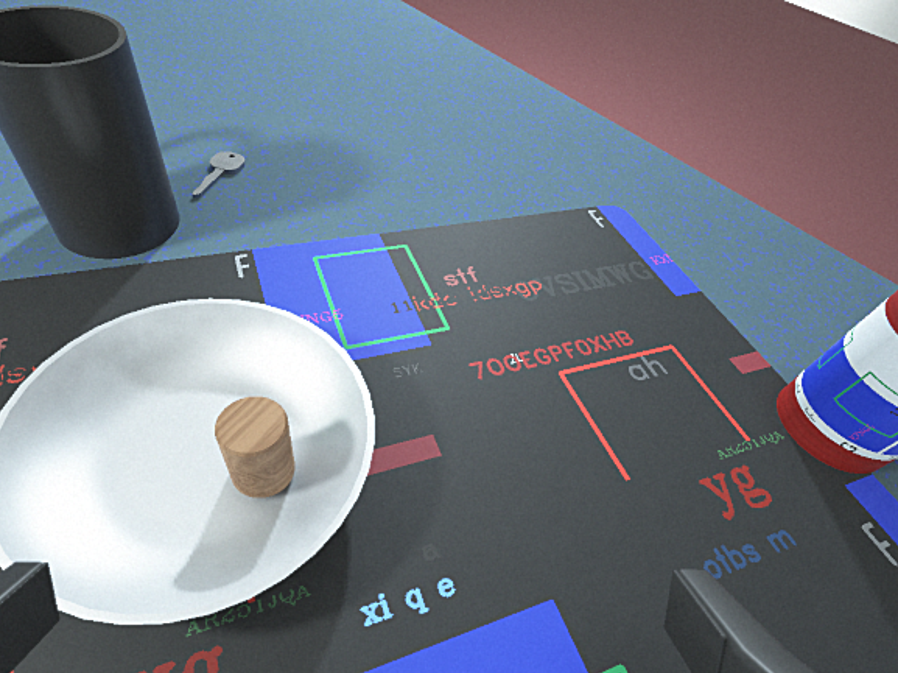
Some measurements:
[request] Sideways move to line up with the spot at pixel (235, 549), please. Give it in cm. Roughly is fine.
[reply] 6 centimeters left
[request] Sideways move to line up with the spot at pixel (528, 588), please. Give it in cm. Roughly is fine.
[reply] 5 centimeters right
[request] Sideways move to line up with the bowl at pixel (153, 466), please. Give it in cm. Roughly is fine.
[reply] 10 centimeters left
